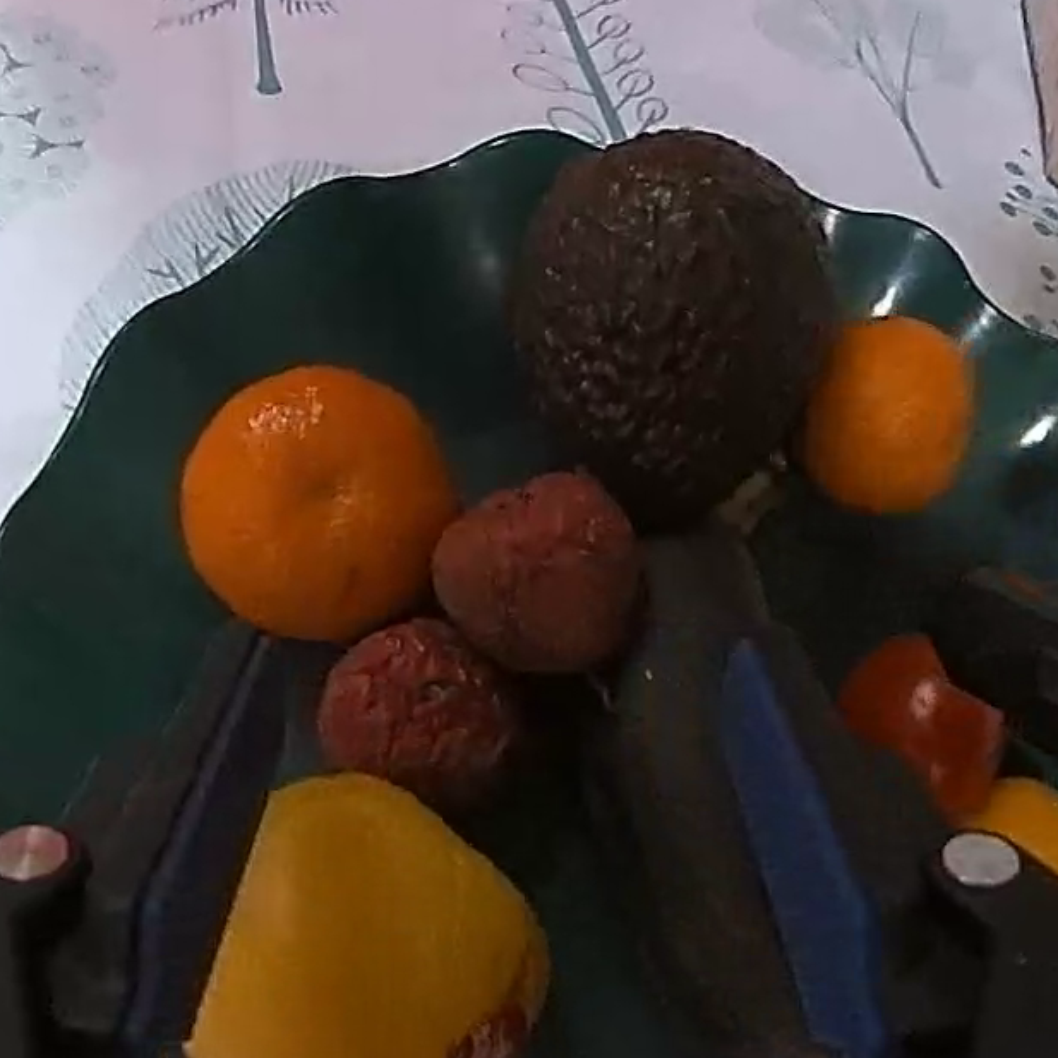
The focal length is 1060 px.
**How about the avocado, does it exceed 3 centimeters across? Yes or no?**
Yes.

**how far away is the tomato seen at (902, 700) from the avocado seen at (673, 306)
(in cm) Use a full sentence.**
The distance separating the avocado seen at (673, 306) and the tomato seen at (902, 700) is roughly 7.9 centimeters.

